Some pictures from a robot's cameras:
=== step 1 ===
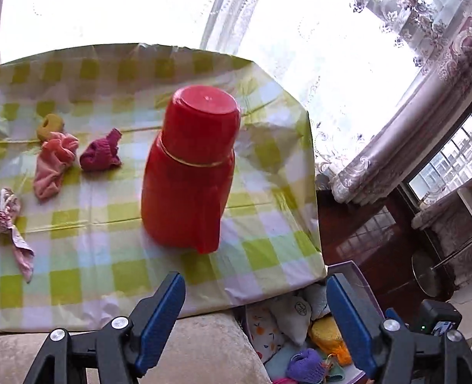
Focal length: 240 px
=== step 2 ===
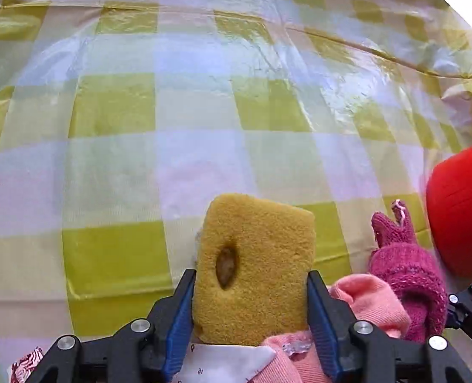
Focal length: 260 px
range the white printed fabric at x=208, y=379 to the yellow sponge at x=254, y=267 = 5.1 centimeters
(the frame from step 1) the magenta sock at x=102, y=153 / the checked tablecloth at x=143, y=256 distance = 21.0 centimeters
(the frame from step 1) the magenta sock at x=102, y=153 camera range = 39.8 centimeters
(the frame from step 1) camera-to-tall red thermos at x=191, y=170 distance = 27.2 centimeters
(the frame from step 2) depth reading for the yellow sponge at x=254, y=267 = 10.7 centimeters
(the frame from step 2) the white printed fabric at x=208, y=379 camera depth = 8.0 centimeters
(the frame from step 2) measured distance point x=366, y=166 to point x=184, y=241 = 16.1 centimeters
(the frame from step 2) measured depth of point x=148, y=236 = 13.1 centimeters
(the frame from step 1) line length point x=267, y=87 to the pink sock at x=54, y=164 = 52.3 centimeters
